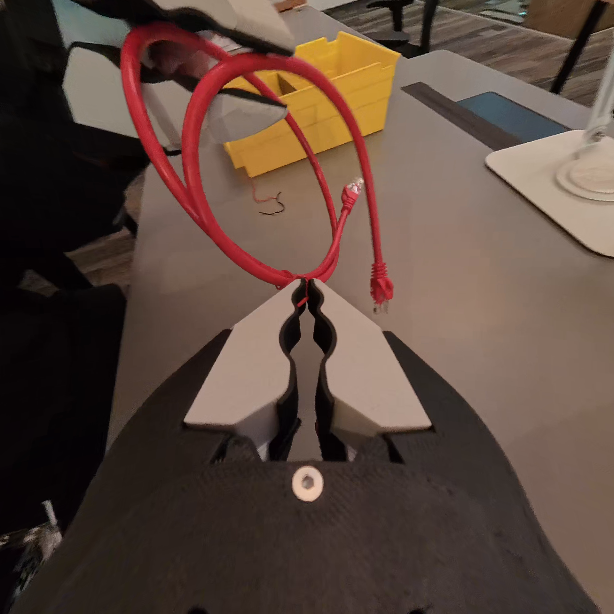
3D dist the point at (165, 353) to the point at (31, 428): 122 mm.
distance the point at (180, 81) to the point at (11, 533): 320 mm.
the point at (11, 533) z distance from camera: 191 mm.
depth excess of the point at (31, 428) over the point at (362, 371): 155 mm.
the point at (449, 582) depth: 39 mm.
distance camera to the point at (180, 81): 99 mm.
